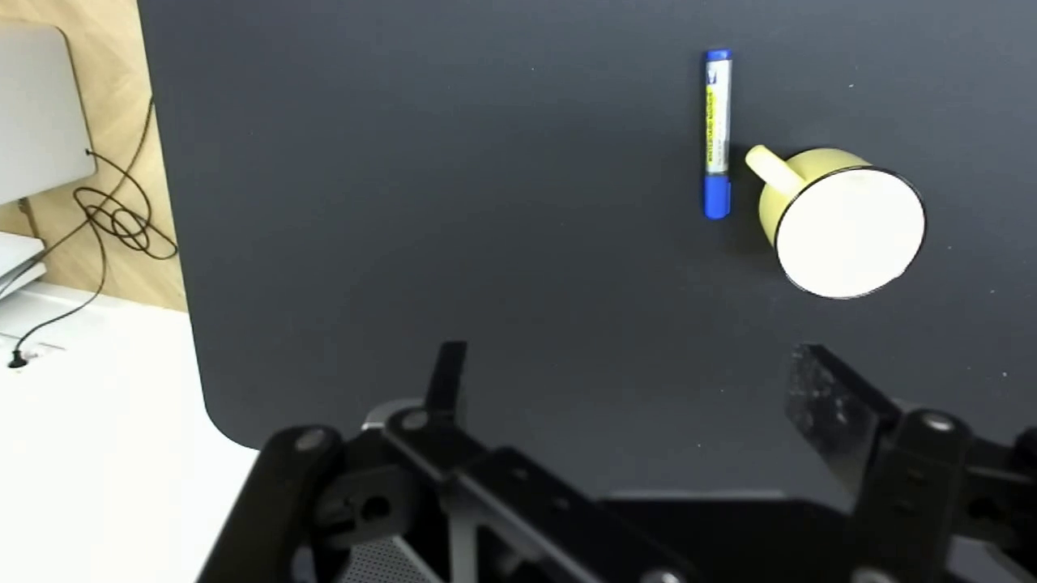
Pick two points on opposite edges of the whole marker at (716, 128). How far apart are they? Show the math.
Physical size ≈ 12.9 cm
Edges: (716, 219), (717, 49)
Size in pixels = √((717 − 716)² + (219 − 49)²) = 170 px
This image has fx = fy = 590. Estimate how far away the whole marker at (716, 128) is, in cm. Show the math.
Distance from the camera = focal length × physical size / size in pixels = 590 × 12.9 / 170 = 44.8 cm
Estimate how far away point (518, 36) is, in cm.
46.3
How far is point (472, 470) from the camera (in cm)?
9.3
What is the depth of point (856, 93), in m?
0.443
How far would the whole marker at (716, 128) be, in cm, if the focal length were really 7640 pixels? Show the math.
Distance from the camera = focal length × physical size / size in pixels = 7640 × 12.9 / 170 = 579.7 cm
